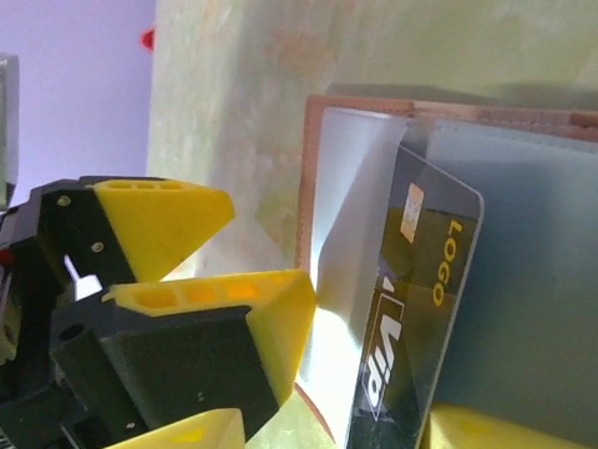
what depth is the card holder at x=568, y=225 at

Roughly 3.1 inches.

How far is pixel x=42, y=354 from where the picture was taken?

Close to 5.8 inches.

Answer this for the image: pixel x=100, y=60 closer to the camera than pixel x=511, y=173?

no

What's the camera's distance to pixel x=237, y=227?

10.3 inches.

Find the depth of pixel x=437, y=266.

Around 3.5 inches.

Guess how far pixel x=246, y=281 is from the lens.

Looks like 5.8 inches.

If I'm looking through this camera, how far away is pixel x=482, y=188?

About 3.9 inches from the camera.

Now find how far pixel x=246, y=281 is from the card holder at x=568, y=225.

Close to 3.6 inches.

